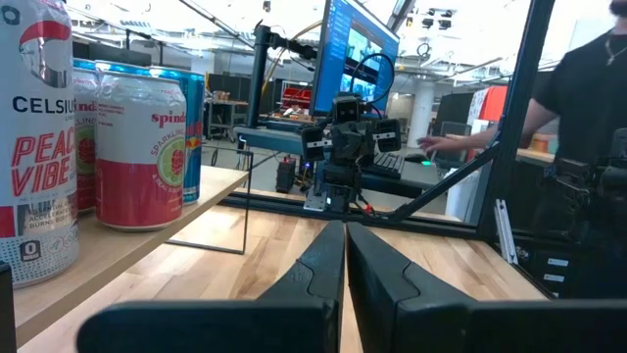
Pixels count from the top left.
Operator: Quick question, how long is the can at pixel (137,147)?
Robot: Estimated 116mm.
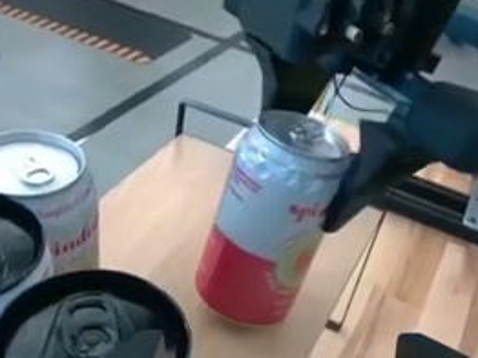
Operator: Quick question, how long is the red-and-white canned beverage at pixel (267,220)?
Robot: Estimated 130mm.
